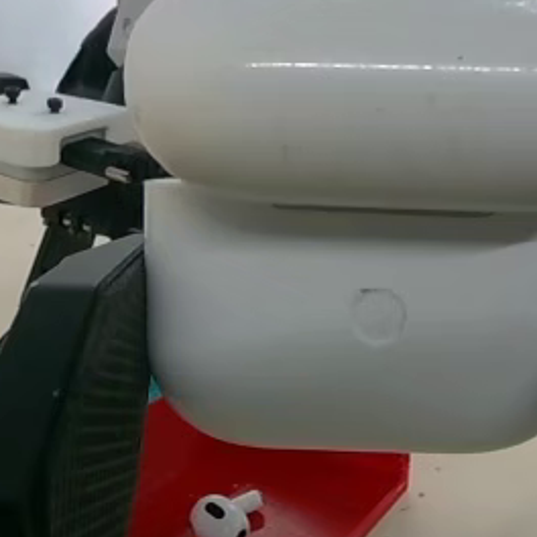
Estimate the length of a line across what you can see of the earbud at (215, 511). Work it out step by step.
Actual size ≈ 2.1 cm
Endpoints: (195, 503), (249, 527)
Size in the image = √((249 − 195)² + (527 − 503)²) = 59 px
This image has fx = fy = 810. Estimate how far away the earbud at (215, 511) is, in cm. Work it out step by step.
Depth = focal length × actual size ÷ size in the image = 810 × 2.1 ÷ 59 = 28.8 cm
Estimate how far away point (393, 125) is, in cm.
7.6
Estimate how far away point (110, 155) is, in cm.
24.2
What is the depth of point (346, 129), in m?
0.08
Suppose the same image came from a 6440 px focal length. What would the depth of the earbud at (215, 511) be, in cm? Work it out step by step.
Depth = focal length × actual size ÷ size in the image = 6440 × 2.1 ÷ 59 = 229.2 cm
